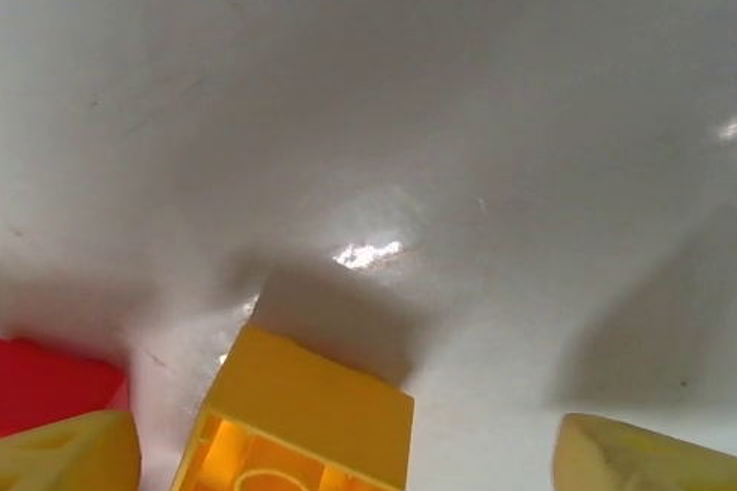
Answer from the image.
If a curtain were drawn across the photo starting from the right edge, would the red brick seen at column 6, row 389 be hidden before the centre is? Answer: No
Does a rightward nudge carry the red brick seen at column 6, row 389 away from the centre or toward the centre of the image? Answer: Toward the centre
